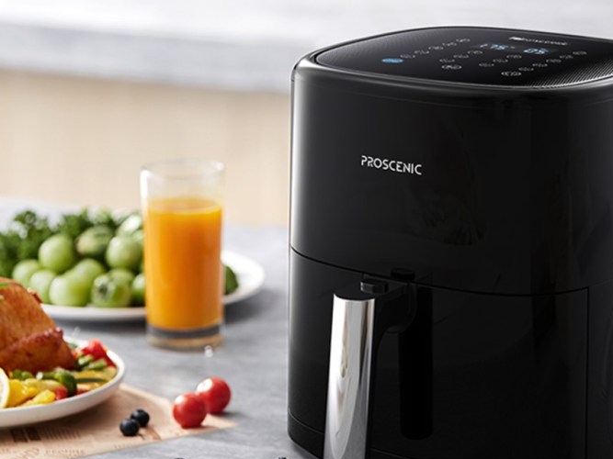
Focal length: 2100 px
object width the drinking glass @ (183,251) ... 0.2 ft.
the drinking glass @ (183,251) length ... 0.5 ft.
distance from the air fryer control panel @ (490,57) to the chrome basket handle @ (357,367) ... 0.8 ft.
